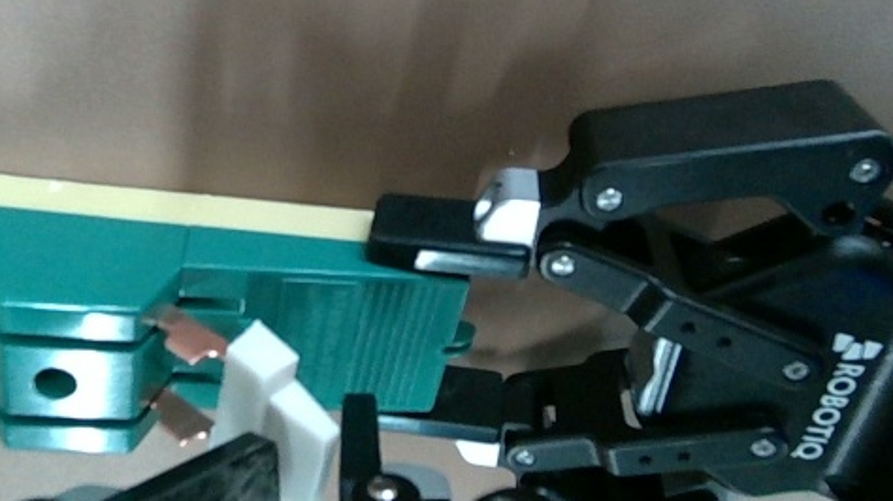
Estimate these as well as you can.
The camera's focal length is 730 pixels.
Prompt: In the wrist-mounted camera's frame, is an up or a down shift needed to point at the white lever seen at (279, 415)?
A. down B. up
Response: B

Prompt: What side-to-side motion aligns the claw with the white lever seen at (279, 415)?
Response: Left by 4 mm

